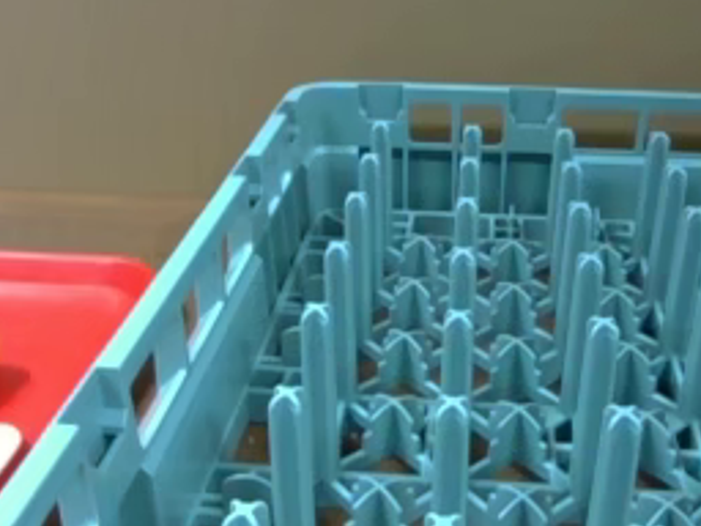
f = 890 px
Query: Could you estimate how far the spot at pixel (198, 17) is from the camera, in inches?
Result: 23.4
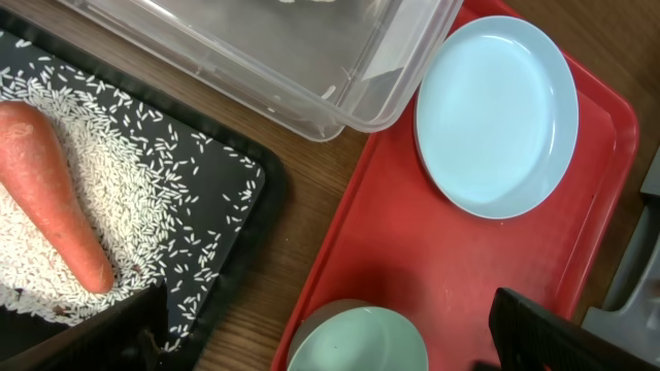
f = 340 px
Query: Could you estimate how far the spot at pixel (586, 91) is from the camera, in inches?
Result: 14.1
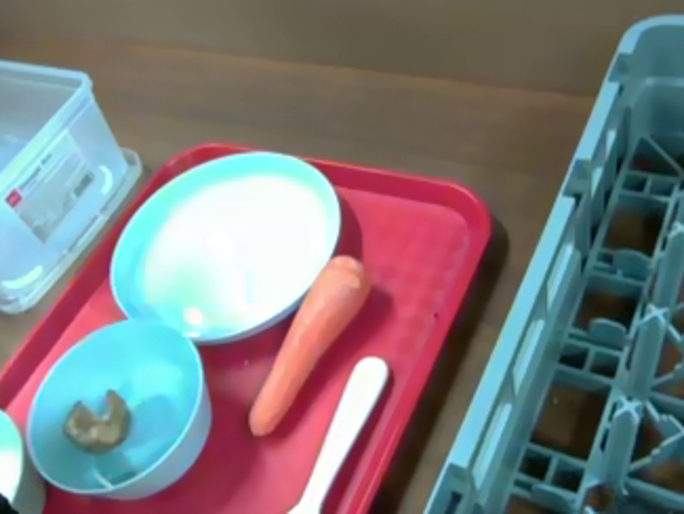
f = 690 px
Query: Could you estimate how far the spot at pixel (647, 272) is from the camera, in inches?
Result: 16.4
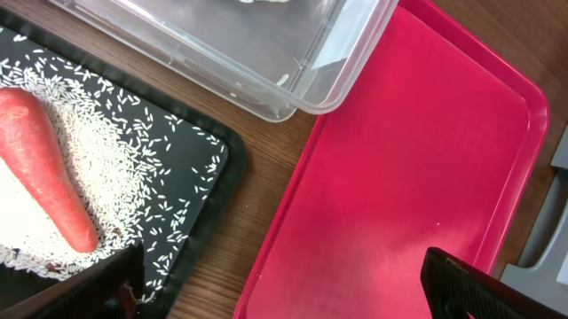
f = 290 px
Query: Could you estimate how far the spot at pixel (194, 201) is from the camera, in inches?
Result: 10.3
